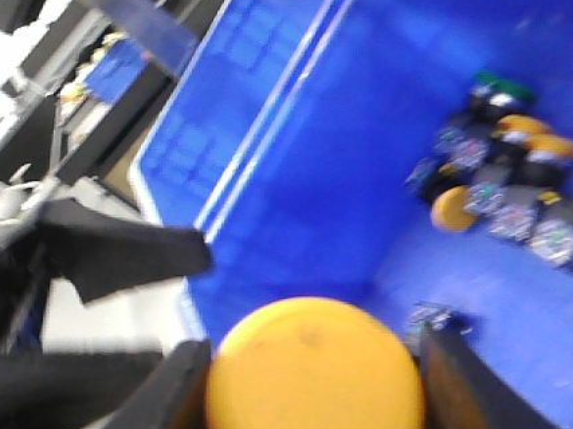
Estimate the depth separation of the spot at 201,166 relative to the orange-yellow button near 316,413. Answer: 36 inches
When you look at this photo, can you tell me which of the two, the spot at 475,337 or the spot at 416,410, is positioned farther away from the camera that took it? Answer: the spot at 475,337
which is deeper the loose yellow cap near 455,211 or the spot at 545,422 Answer: the loose yellow cap near 455,211
